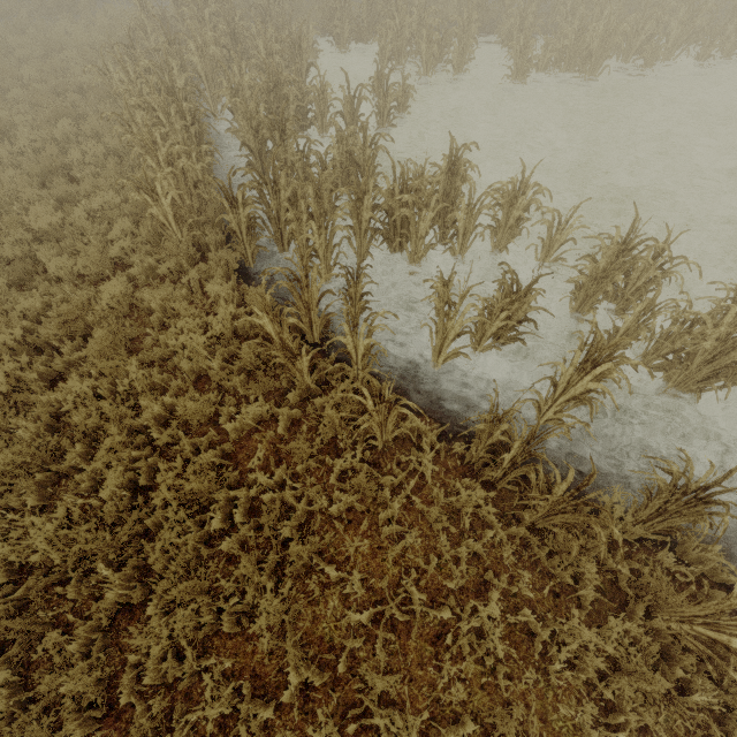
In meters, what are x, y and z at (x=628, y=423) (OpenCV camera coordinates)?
(3.82, 0.80, 5.41)

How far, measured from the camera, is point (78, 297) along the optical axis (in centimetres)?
653

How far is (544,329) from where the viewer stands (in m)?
6.45

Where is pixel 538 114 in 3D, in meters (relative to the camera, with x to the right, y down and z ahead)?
(4.93, -7.38, 10.70)

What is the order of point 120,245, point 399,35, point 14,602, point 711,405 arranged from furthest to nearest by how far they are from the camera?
1. point 399,35
2. point 120,245
3. point 711,405
4. point 14,602

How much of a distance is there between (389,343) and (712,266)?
22.3ft

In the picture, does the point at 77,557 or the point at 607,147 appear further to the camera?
the point at 607,147

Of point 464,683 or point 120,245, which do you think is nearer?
point 464,683

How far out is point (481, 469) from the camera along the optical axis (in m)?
4.80

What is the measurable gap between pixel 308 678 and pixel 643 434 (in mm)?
5332

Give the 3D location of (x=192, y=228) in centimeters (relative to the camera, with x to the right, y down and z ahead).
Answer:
(-354, -282, 743)

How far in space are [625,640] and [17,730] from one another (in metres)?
5.86

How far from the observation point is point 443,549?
4211mm

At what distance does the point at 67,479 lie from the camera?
5.12m

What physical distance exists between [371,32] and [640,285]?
1278 centimetres

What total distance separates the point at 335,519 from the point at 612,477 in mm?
3676

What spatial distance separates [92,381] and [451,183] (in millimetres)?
7011

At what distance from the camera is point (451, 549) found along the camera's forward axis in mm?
4445

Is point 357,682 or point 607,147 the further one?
point 607,147

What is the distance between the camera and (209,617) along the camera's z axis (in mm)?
3818

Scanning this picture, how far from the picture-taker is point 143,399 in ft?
17.5

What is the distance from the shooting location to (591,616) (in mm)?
4039

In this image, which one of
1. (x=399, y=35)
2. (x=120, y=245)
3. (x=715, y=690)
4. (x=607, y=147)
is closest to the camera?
(x=715, y=690)
